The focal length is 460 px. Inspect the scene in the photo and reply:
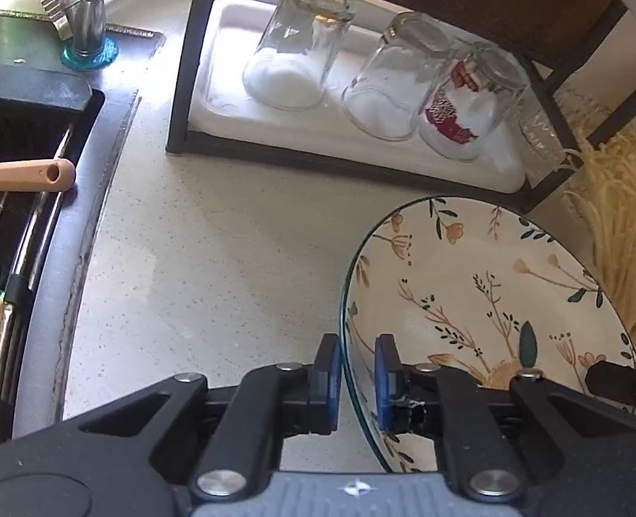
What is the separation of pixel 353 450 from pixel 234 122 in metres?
0.202

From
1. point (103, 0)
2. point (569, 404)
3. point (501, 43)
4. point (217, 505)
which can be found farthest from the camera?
point (501, 43)

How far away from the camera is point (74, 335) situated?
205 mm

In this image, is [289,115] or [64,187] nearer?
[64,187]

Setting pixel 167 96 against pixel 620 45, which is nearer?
pixel 167 96

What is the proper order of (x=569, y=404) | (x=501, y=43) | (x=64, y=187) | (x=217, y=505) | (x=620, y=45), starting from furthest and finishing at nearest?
(x=620, y=45) > (x=501, y=43) > (x=64, y=187) > (x=569, y=404) > (x=217, y=505)

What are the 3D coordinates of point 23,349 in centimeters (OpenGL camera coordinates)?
(-15.1, -4.7, -19.8)

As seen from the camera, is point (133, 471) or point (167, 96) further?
point (167, 96)

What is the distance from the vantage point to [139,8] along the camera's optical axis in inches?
12.86

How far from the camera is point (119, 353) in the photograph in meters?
0.210

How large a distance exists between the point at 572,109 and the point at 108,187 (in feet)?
1.160

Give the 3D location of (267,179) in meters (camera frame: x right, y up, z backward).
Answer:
(-0.032, 0.050, -0.290)

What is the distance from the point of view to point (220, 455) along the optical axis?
68mm

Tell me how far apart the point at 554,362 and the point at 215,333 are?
18.1cm

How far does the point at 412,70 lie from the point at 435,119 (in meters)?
0.049

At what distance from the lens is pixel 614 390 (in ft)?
0.647

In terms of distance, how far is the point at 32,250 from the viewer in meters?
0.225

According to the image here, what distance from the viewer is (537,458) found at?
7.3cm

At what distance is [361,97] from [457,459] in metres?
0.314

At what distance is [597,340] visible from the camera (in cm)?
22.5

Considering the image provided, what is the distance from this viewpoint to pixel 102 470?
0.061 metres

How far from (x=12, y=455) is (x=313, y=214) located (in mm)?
242

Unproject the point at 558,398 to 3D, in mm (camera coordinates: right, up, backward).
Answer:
(50, -30, -86)
